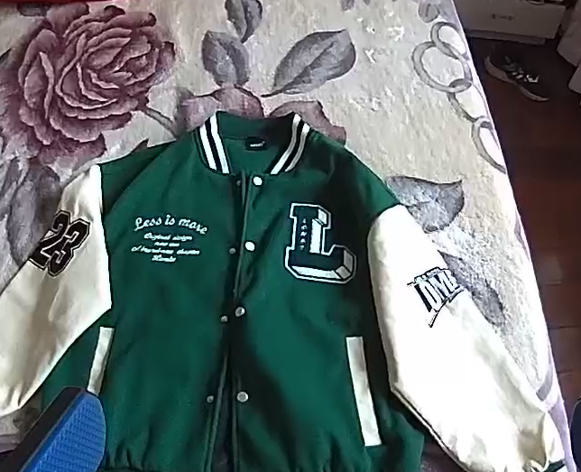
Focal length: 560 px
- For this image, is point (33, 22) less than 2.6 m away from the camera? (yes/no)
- yes
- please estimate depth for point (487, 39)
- Seen from the camera, point (487, 39) lies at a depth of 172.2 cm.
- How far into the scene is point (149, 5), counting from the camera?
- In this image, the depth of point (149, 5) is roughly 117.7 cm.
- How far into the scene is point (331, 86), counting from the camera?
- The estimated depth of point (331, 86) from the camera is 103.2 cm.
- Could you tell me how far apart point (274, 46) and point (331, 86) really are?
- Point (331, 86) lies at a distance from point (274, 46) of about 16.5 cm.
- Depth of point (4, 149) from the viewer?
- From the lens, point (4, 149) is about 95.9 cm away.
